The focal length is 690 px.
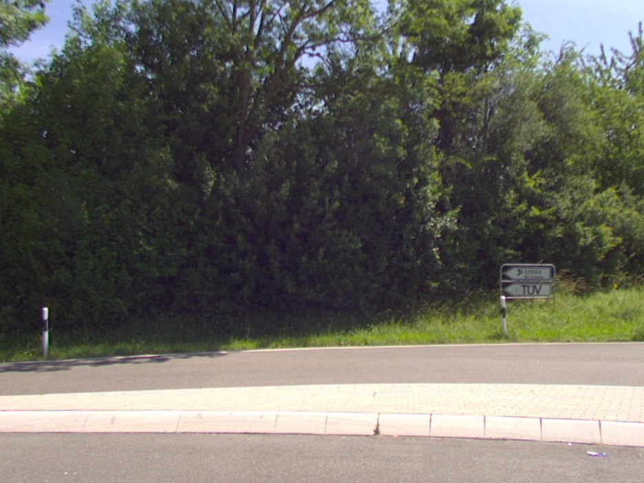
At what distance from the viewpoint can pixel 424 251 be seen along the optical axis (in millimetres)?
19317

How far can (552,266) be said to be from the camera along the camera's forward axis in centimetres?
1947

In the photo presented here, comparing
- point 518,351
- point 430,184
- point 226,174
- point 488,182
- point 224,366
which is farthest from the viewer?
point 488,182

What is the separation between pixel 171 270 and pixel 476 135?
1048 cm

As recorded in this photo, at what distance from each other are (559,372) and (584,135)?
1325 centimetres

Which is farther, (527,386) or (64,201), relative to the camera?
(64,201)

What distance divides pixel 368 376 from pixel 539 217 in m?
11.7

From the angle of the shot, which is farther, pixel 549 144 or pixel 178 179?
pixel 549 144

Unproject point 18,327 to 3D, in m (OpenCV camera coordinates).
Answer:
(-7.45, 2.06, 16.68)

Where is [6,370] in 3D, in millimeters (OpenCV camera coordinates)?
(-5667, 2248, 12167)

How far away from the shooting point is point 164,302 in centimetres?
1846

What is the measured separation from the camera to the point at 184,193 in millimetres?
17828

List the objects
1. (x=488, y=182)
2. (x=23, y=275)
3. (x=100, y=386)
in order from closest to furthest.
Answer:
(x=100, y=386), (x=23, y=275), (x=488, y=182)

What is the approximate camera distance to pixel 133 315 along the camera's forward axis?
17829 mm

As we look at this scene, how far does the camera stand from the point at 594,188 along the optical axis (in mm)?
22345

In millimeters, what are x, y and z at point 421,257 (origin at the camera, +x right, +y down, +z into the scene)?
(2774, 443, 19249)

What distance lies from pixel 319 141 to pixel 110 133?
5706 millimetres

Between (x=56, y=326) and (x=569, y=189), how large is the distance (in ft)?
50.8

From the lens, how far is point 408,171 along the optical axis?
771 inches

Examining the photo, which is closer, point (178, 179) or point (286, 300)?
point (286, 300)

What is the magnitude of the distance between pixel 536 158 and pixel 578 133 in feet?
5.46

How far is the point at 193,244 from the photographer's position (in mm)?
18153

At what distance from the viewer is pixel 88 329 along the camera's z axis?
56.5 feet
